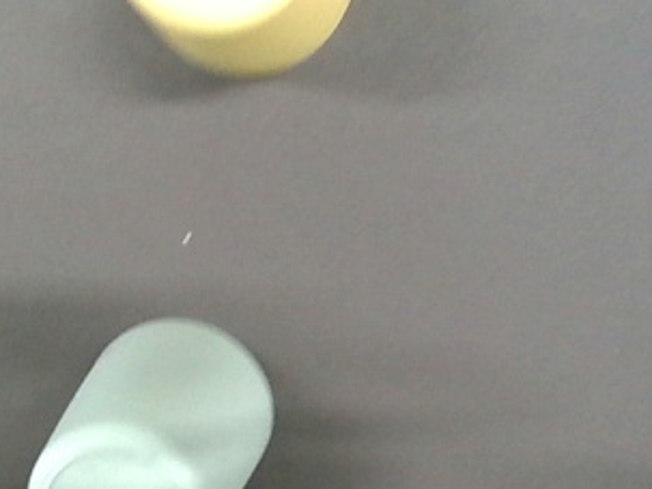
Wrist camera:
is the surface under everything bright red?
no, it's grey
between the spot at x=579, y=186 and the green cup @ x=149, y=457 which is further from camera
The spot at x=579, y=186.
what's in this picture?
a blurry view of a pale green cup-like object and a yellow rounded one, both cut off by the frame, on a plain grey surface with a tiny white speck.
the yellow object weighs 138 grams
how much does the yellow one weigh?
138 grams
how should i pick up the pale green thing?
grip it gently around its sides so you don't squeeze it or knock it over.
